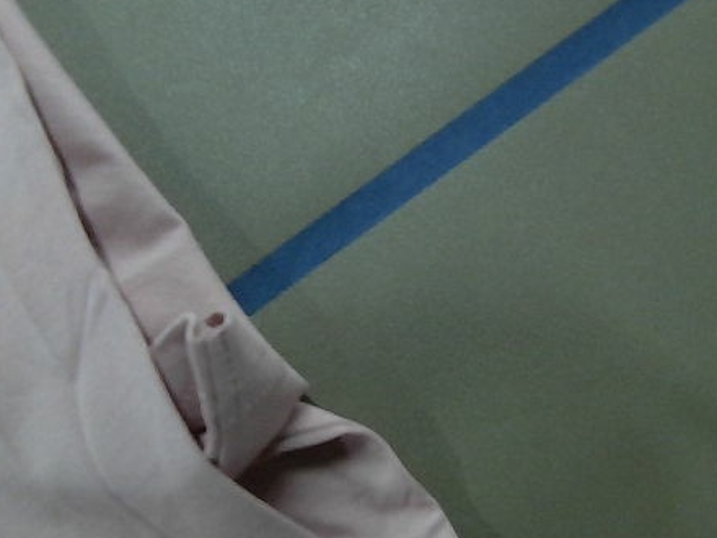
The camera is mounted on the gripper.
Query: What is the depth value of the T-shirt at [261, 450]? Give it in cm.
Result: Roughly 17.7 centimetres.
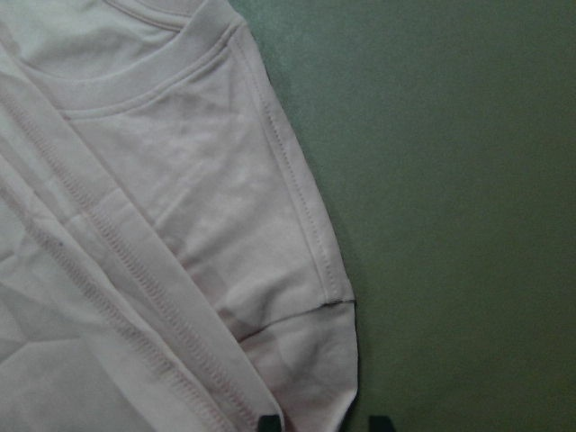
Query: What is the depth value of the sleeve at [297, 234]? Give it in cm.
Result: Roughly 17.2 centimetres.
